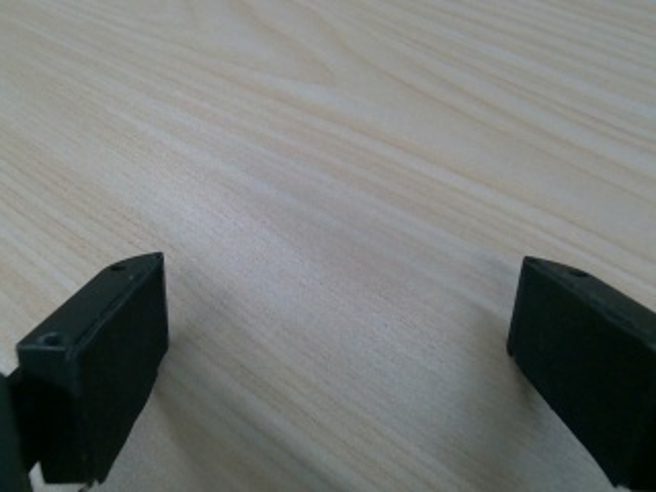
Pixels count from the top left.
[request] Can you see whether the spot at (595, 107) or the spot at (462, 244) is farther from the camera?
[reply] the spot at (595, 107)
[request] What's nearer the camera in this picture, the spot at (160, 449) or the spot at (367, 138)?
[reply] the spot at (160, 449)
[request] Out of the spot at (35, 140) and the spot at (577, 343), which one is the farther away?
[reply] the spot at (35, 140)
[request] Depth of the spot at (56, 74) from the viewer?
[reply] 140 mm
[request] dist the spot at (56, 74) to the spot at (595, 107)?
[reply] 176 mm
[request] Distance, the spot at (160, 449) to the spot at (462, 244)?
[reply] 88 mm
